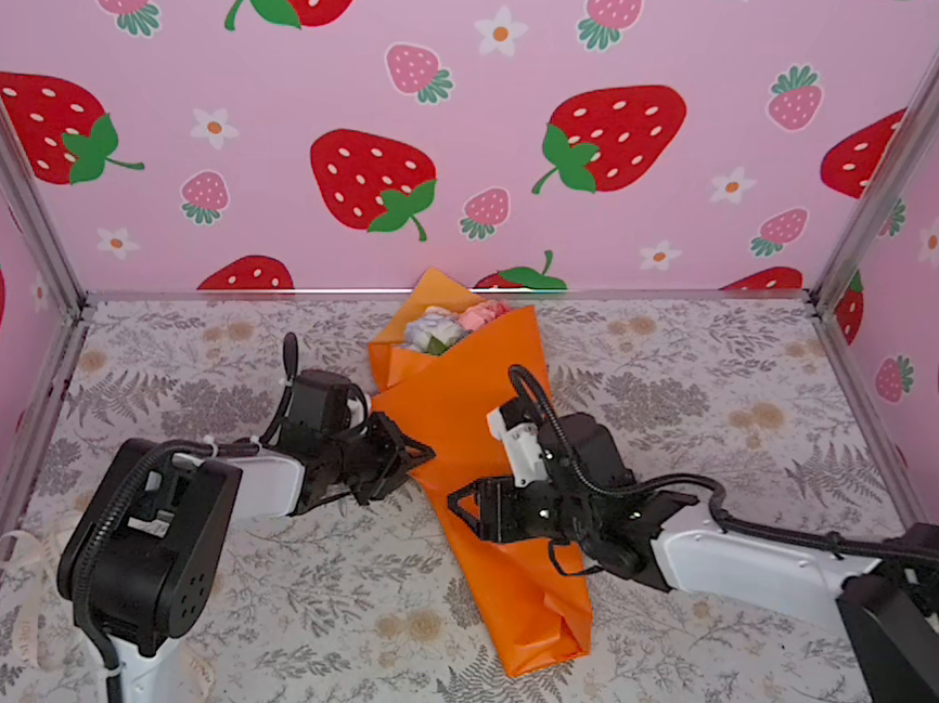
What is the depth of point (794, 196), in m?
1.147
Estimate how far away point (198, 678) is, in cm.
85.0
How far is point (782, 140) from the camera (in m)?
1.073
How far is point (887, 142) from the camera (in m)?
1.072
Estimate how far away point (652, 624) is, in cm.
90.7
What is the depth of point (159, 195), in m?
1.138
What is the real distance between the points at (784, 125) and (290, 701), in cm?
95.4
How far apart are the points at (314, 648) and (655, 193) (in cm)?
77.3
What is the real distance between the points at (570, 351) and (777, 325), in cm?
33.0
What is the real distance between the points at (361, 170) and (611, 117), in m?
0.344
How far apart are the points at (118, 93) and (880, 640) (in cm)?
99.8
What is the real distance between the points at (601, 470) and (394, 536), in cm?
35.0
